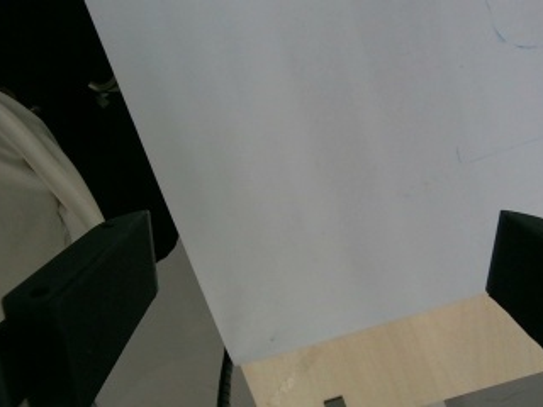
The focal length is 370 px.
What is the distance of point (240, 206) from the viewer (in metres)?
0.385

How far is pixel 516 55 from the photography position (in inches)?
13.76

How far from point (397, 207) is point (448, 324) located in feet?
0.555

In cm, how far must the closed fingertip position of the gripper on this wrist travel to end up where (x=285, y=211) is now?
27.3

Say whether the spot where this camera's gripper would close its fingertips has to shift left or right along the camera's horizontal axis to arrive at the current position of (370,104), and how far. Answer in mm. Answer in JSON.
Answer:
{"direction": "right", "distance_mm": 85}

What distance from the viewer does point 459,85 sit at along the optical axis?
356mm

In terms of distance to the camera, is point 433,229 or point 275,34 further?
point 433,229

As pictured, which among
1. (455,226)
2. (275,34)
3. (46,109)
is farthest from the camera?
(46,109)

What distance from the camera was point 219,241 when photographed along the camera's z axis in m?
0.393

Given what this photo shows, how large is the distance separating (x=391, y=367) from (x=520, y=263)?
412 millimetres

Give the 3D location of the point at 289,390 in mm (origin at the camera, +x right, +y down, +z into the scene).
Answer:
(22, 230, 449)

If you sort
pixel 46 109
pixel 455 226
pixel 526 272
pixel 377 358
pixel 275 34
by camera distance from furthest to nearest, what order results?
pixel 46 109
pixel 377 358
pixel 455 226
pixel 275 34
pixel 526 272

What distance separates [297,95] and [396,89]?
0.320 ft

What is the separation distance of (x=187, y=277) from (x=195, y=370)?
328 mm

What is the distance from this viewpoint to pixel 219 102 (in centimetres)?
36.5

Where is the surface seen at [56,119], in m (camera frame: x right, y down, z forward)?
(-0.334, -0.131, 0.583)

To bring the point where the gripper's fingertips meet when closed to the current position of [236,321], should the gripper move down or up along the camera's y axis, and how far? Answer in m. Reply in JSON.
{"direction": "down", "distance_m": 0.123}

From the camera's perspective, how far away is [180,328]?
1177mm

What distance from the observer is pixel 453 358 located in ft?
1.442

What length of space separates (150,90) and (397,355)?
40.8cm

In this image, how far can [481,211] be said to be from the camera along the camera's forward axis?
381mm

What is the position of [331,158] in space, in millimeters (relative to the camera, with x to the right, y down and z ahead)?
(62, -46, 373)

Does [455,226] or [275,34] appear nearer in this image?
[275,34]

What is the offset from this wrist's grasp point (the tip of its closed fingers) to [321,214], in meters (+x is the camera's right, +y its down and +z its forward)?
(0.039, 0.003, 0.273)

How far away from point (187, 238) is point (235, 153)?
4.07 inches

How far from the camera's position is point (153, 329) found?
1.177m

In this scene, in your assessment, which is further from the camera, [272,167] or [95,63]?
[95,63]
